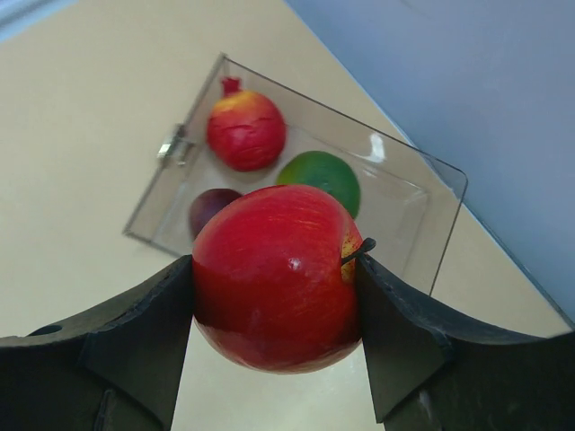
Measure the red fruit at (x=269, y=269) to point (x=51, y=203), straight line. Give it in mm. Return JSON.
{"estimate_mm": 272}

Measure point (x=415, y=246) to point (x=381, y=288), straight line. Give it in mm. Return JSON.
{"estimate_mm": 255}

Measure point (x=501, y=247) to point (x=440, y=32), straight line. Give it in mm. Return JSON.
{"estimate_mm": 226}

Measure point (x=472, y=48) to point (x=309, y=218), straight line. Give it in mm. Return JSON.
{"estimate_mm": 235}

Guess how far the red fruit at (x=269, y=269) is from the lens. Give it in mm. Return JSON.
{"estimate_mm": 118}

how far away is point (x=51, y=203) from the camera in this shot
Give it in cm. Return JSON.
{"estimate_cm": 30.2}

